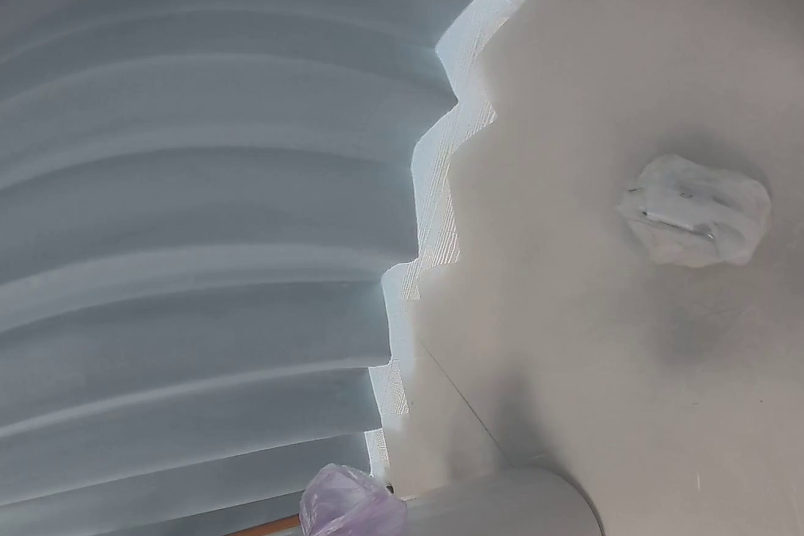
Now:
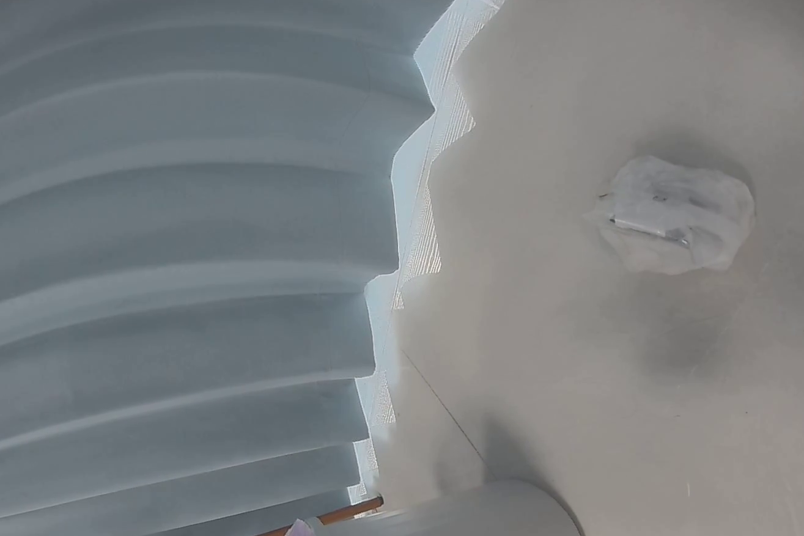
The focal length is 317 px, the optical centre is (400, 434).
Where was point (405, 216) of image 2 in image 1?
[424, 206]
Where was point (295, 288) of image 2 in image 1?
[313, 275]
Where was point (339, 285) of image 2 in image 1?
[358, 272]
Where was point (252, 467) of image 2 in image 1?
[264, 455]
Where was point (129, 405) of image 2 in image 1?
[144, 389]
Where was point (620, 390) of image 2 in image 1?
[639, 379]
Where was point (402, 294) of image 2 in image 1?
[419, 285]
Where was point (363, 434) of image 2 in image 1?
[375, 423]
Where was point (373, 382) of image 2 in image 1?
[387, 372]
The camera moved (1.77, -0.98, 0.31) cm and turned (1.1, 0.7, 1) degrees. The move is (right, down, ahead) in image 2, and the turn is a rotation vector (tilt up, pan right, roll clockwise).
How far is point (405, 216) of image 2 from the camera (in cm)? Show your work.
Same point in image 1: (424, 206)
Lens distortion: too large to triangulate
Depth ≈ 42.6 cm
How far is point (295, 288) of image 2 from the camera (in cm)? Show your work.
Same point in image 1: (313, 275)
Lens distortion: too large to triangulate
Depth ≈ 47.7 cm
